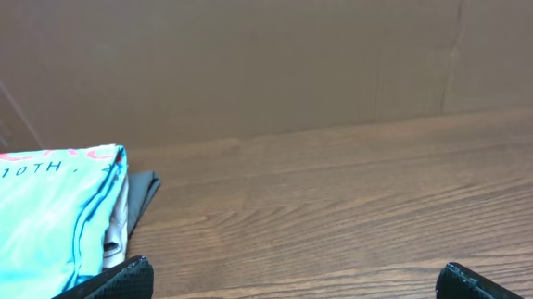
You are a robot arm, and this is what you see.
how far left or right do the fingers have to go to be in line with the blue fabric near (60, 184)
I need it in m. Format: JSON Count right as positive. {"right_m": -0.261}
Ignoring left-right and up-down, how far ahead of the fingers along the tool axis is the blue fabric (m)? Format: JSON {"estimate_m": 0.215}
